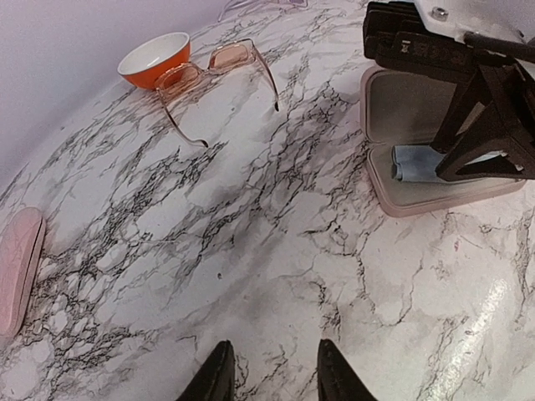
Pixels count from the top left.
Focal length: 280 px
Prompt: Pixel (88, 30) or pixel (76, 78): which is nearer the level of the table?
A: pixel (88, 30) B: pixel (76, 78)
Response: B

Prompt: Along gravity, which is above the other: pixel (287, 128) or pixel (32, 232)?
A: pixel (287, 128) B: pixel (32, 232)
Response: B

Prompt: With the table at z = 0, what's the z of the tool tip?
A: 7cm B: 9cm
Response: B

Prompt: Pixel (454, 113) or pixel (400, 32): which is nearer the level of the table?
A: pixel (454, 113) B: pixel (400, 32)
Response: A

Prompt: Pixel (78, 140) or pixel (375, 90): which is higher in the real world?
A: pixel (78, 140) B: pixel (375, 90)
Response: B

